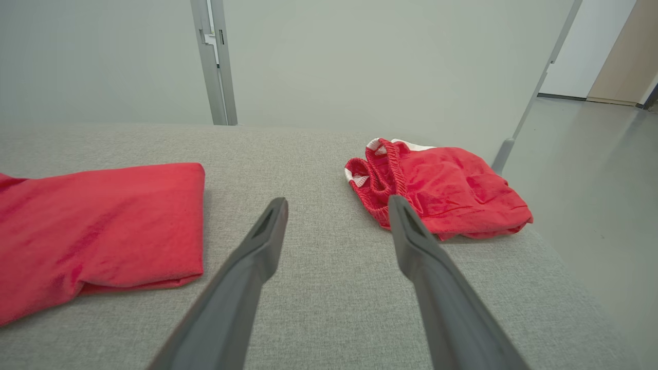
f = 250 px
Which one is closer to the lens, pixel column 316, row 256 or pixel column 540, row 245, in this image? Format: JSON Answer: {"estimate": "pixel column 316, row 256"}
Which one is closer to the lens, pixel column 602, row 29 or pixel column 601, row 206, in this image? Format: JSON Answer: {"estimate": "pixel column 601, row 206"}
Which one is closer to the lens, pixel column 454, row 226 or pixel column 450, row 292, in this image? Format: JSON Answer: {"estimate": "pixel column 450, row 292"}
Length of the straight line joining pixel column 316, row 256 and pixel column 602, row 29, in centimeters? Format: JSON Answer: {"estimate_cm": 388.2}
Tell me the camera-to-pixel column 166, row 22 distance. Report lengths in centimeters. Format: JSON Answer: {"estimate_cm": 62.6}
